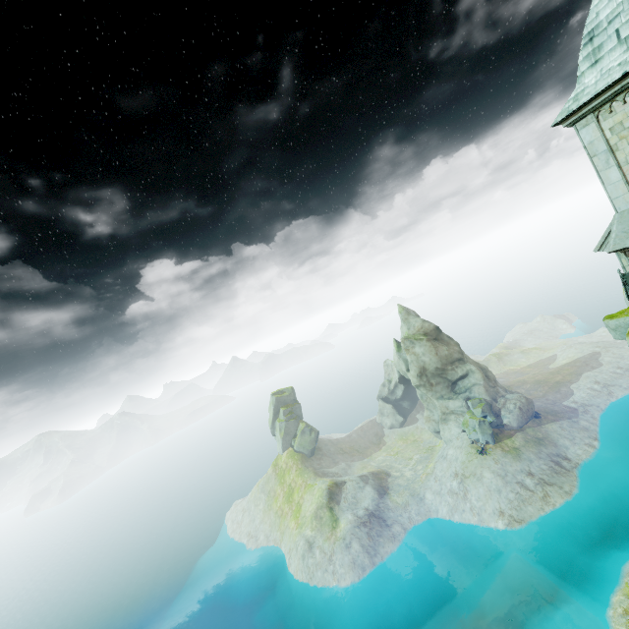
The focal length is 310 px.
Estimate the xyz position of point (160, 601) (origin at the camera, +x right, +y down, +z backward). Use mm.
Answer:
(-36099, 67469, -73812)

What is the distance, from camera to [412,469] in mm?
65188

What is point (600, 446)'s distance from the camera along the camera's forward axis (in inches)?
2053

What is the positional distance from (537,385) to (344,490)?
165ft

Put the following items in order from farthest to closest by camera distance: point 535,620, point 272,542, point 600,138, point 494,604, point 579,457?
point 272,542, point 579,457, point 494,604, point 535,620, point 600,138

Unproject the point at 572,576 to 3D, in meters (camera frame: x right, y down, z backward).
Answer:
(31.71, 32.19, -38.66)

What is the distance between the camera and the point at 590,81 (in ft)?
43.3

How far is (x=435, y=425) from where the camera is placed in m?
67.4

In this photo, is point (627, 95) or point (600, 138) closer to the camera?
point (627, 95)

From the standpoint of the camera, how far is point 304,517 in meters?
62.0

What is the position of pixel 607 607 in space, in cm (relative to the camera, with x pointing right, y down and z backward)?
(2994, 2994, -3209)

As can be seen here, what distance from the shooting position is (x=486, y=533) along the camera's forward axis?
47.0 m

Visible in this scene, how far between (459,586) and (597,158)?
5389 centimetres

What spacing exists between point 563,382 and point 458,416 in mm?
28120

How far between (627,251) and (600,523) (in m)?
50.1

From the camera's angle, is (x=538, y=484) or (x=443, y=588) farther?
(x=538, y=484)

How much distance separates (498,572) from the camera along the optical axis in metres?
42.8

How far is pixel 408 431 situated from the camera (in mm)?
79125

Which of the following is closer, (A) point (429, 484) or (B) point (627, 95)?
(B) point (627, 95)

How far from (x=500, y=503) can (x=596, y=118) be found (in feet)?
174

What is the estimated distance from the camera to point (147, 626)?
228ft

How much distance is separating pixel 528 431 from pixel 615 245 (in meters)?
54.8

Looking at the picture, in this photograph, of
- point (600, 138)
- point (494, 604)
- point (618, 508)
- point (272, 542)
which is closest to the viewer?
point (600, 138)
